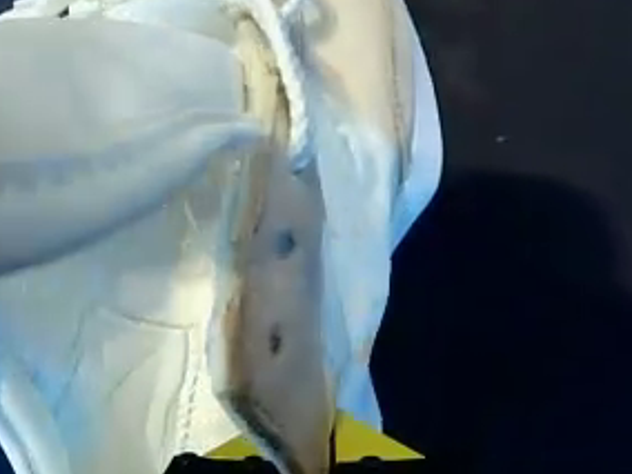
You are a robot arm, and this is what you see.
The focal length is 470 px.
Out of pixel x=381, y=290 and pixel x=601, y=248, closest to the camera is pixel x=381, y=290.
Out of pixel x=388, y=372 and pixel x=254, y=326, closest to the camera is pixel x=254, y=326.
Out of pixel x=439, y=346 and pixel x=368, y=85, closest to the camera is pixel x=368, y=85.
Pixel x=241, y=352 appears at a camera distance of 8 cm.
